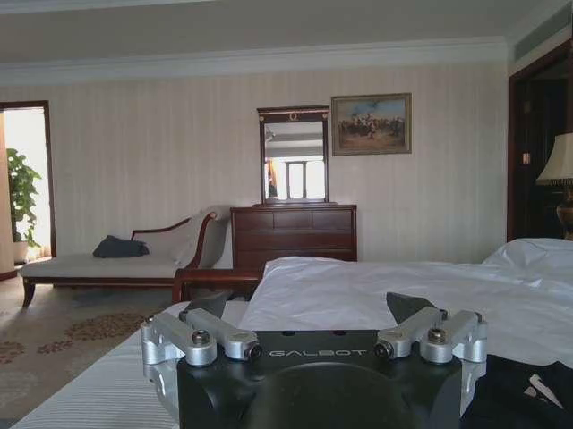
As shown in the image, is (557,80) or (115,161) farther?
(115,161)

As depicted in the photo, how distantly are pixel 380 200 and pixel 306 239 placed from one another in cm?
93.5

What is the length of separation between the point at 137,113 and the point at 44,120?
1055mm

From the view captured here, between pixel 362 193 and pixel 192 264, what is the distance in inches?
70.24

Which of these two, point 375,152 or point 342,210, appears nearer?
point 342,210

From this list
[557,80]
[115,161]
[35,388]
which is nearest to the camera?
[35,388]

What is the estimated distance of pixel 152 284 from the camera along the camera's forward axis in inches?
118.93

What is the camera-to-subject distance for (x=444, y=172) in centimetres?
350.4

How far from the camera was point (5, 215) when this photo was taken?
4.228 metres

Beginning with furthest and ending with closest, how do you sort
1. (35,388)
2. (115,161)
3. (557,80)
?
(115,161)
(557,80)
(35,388)

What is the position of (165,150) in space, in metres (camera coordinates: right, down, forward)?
(-1.290, -0.736, 3.691)

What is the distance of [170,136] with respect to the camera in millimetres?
3679

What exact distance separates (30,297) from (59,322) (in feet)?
2.361

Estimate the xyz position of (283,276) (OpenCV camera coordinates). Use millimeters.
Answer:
(-19, 222, 1396)

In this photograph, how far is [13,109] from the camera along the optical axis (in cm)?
381.1

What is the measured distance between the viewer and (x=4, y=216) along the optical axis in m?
4.210

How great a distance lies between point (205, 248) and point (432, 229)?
2230mm

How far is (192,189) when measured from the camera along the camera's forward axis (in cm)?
369.4

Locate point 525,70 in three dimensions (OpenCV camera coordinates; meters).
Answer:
(2.099, -1.332, 3.085)

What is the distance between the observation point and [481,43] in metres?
3.407

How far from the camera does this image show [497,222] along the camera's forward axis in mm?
3487

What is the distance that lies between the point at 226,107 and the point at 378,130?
5.102 feet

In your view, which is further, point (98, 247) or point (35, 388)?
point (98, 247)
